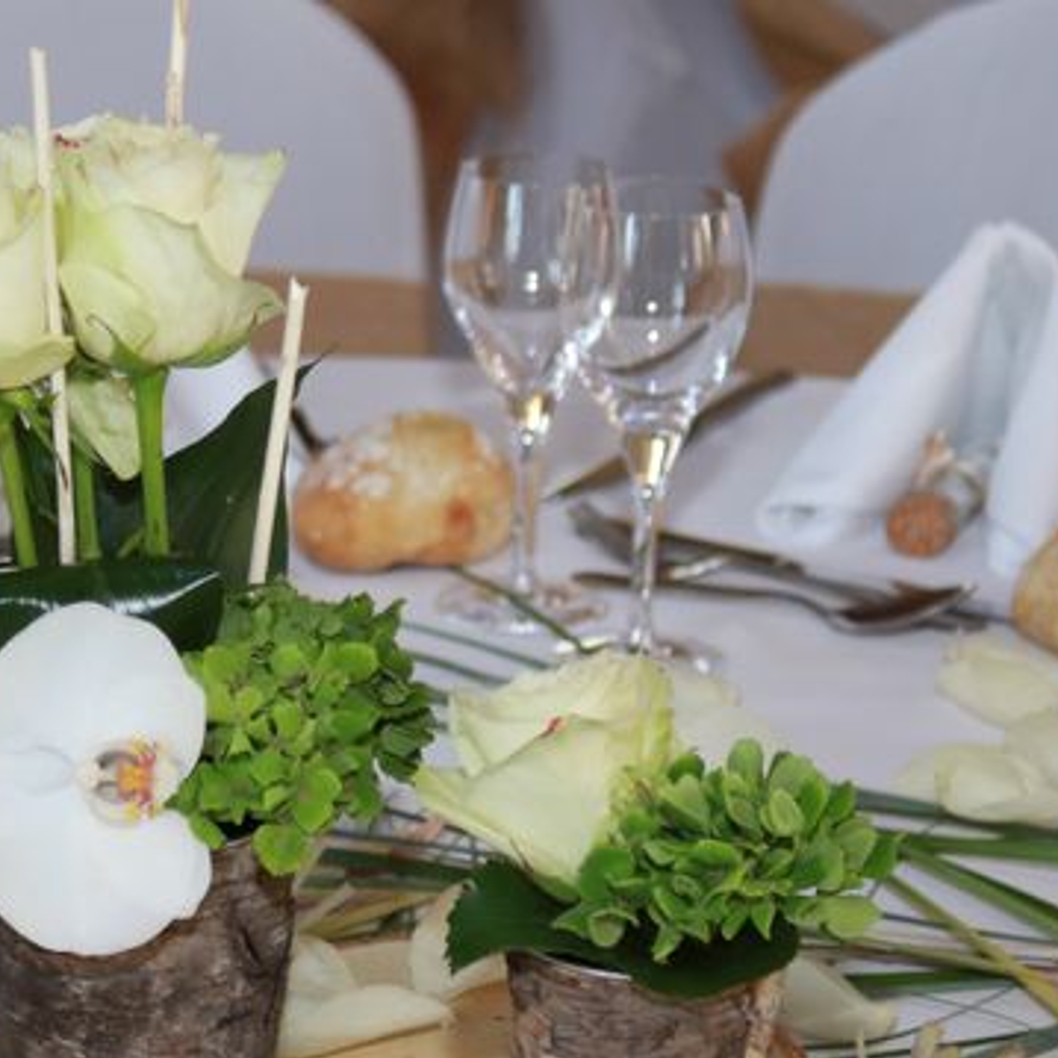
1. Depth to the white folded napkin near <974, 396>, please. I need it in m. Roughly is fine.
around 2.1 meters
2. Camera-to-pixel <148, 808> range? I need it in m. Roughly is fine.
around 1.3 meters
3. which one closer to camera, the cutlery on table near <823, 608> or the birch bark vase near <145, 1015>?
the birch bark vase
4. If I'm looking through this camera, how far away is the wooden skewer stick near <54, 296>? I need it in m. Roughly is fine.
around 1.2 meters
